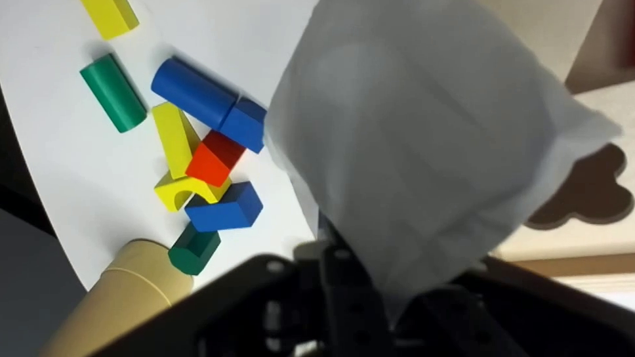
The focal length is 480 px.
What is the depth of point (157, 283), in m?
0.511
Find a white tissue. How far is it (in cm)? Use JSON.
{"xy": [431, 134], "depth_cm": 11.7}
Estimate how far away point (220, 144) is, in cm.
38.2
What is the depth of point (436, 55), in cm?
12.1
